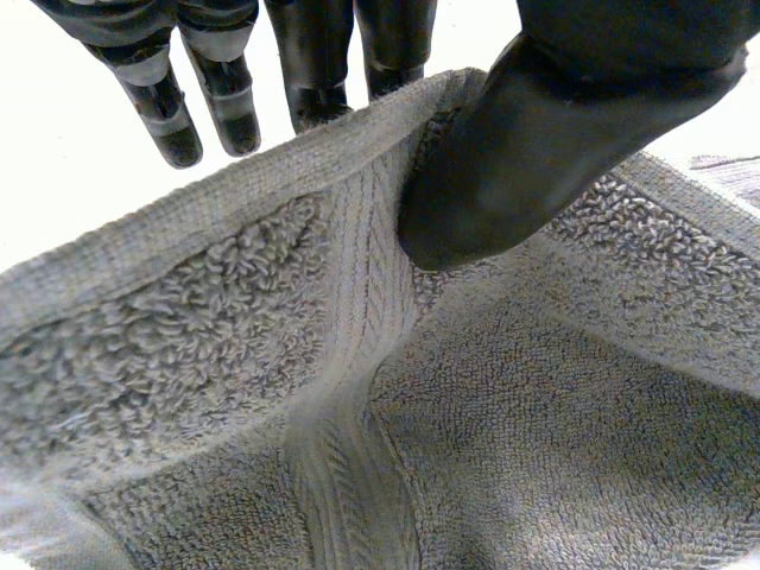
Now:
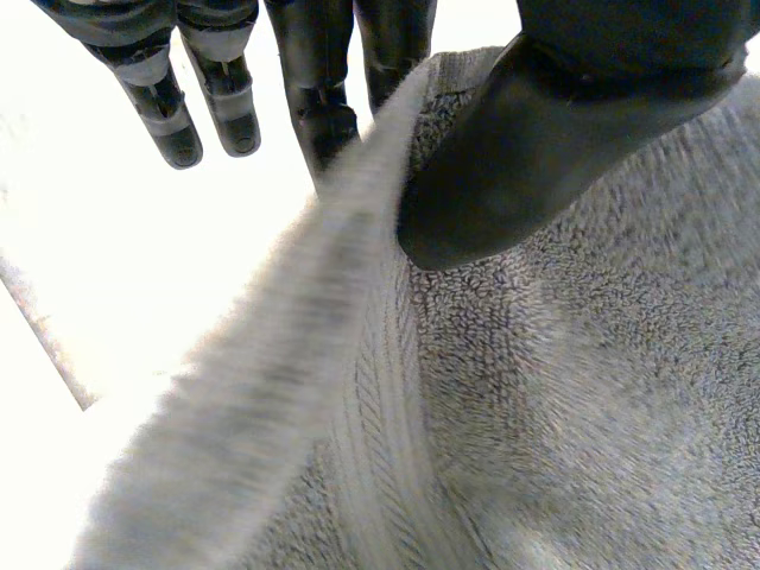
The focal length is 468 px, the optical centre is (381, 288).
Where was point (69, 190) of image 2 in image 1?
[9, 141]
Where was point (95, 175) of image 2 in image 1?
[37, 125]
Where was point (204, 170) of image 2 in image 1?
hidden
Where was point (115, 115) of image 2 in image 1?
[55, 60]
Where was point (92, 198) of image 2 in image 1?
[35, 151]
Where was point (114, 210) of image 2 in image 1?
[61, 164]
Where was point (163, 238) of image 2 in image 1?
[115, 193]
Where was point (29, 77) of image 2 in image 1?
out of view
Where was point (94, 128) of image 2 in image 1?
[32, 73]
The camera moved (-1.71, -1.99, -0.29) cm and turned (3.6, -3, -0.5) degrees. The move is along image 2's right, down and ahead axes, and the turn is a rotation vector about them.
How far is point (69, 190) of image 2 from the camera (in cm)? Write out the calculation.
In image 1: (9, 141)
Lens distortion: small
Corrected for the turn = (9, 141) rotated by (-3.6, 3, 0.5) degrees = (54, 175)
Shift in x = 54 − 69 = -15 px
Pixels from centre = 54 − 381 = -327 px
Depth = (focal length × move right − pixels from centre × move ahead) / shift = (468 × (-1.71) − (-327) × (-0.29)) / (-15) = (-800.28 − 94.83) / (-15) = -895.11 / (-15) = 59.7 cm
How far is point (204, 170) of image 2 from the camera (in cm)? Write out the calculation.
In image 1: hidden, so can't triangulate
Depth by eye ≈ 63.4 cm
